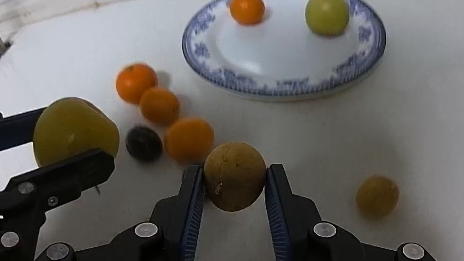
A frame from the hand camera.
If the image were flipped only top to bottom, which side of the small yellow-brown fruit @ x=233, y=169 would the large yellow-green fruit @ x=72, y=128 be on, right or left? Left.
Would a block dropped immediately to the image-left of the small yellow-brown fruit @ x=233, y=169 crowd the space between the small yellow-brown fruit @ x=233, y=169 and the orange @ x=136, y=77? Yes.
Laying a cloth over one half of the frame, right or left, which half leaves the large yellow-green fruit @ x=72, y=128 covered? Left.
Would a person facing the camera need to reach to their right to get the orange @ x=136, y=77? Yes.
